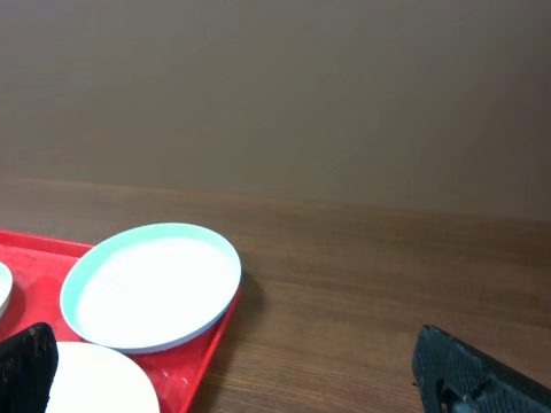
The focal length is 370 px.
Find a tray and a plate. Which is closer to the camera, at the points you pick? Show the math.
Tray: at (38, 257), depth ≈ 47.5 cm
Plate: at (150, 286), depth ≈ 40.8 cm
Compare the depths: 40.8 < 47.5
Answer: plate
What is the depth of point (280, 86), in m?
0.560
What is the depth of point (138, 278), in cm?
42.1
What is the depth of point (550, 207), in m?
0.538
